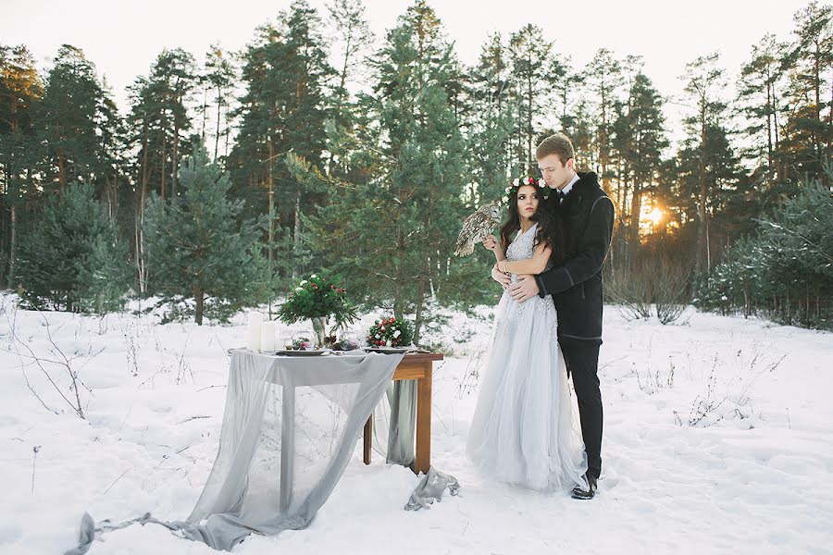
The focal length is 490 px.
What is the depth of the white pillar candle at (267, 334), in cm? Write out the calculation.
Opposite edges: (268, 320), (268, 352)
True size ≈ 17.5 cm
Size in pixels = 352 - 320 = 32 px
Distance = focal length × true size / size in pixels = 490 × 17.5 / 32 = 268.0 cm
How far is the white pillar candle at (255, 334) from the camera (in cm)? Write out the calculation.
Opposite edges: (256, 312), (253, 351)
True size ≈ 22.0 cm
Size in pixels = √((256 - 253)² + (351 - 312)²) = 39 px
Distance = focal length × true size / size in pixels = 490 × 22.0 / 39 = 276.4 cm
